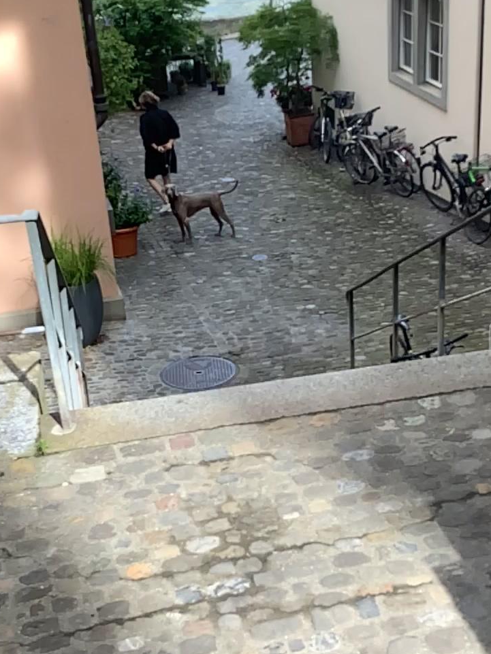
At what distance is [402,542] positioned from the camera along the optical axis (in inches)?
135

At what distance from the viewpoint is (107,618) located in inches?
126

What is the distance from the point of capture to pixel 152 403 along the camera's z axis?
14.3 feet

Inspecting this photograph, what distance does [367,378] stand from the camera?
4.45 metres

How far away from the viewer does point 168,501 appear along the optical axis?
12.3 feet

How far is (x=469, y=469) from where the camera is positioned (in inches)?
150

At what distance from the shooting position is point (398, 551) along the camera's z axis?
133 inches

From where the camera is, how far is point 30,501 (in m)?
3.80

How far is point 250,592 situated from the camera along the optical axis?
326 cm
